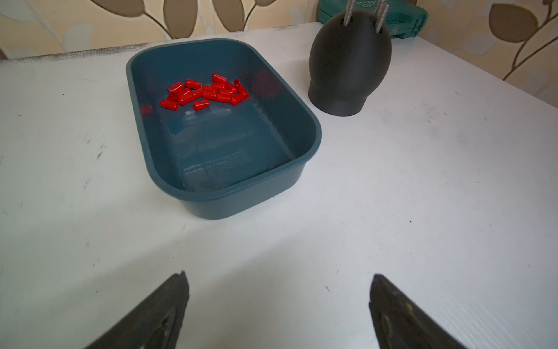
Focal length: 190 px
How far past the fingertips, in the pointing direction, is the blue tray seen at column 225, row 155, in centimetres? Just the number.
17
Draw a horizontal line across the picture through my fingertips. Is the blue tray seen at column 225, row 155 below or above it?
above
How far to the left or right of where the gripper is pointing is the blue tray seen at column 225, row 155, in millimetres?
left 68
